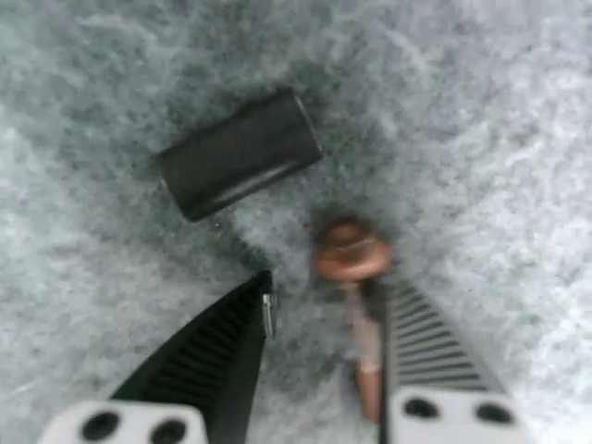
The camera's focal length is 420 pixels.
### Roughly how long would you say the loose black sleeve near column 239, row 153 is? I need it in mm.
33mm

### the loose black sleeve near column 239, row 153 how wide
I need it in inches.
0.7in

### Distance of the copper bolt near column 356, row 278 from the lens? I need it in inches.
4.2in

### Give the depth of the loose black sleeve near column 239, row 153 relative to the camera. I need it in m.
0.088m

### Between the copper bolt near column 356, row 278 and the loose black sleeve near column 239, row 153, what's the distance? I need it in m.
0.045m

